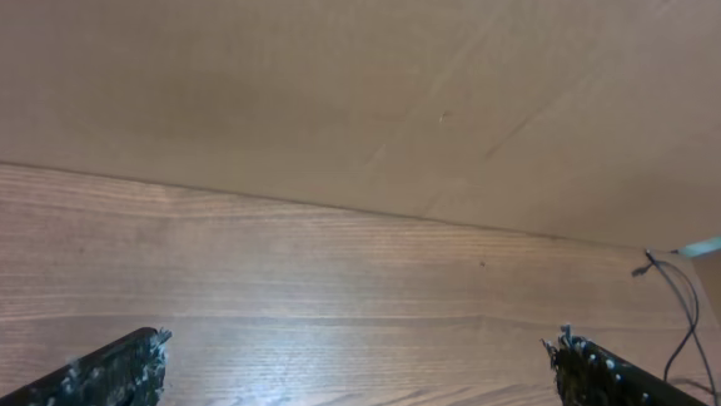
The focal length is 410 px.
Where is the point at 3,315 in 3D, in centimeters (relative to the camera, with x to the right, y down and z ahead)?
(-35.5, 11.2, 40.4)

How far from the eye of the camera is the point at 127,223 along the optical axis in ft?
1.61

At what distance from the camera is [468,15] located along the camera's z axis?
0.34 metres

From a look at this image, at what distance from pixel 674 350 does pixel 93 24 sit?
1025 mm

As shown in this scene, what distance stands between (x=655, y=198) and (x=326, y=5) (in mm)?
637

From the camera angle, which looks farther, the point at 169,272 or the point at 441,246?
the point at 441,246

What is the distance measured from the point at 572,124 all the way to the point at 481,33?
19.9 centimetres

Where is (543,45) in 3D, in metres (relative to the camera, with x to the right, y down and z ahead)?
(0.169, -0.145, 0.373)

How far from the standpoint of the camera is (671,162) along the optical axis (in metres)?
0.56

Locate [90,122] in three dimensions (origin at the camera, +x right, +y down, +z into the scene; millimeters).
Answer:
(-279, -83, 423)

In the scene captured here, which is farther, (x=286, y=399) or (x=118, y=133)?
(x=286, y=399)

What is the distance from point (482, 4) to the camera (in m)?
0.33

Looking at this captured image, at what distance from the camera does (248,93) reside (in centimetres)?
40.2

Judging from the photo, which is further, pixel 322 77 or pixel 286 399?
pixel 286 399

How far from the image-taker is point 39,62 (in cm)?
35.5

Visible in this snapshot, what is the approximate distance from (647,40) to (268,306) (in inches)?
19.46

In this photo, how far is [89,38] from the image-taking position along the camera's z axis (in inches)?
13.28

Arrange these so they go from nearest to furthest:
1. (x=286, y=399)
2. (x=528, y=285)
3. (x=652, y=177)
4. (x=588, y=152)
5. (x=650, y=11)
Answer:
(x=650, y=11), (x=286, y=399), (x=588, y=152), (x=652, y=177), (x=528, y=285)

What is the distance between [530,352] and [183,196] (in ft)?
1.85

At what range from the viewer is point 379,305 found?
56.9 cm

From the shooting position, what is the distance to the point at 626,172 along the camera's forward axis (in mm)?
580

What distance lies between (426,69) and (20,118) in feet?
1.33

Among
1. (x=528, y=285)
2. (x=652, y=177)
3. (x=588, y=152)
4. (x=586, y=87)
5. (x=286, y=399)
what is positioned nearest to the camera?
(x=586, y=87)
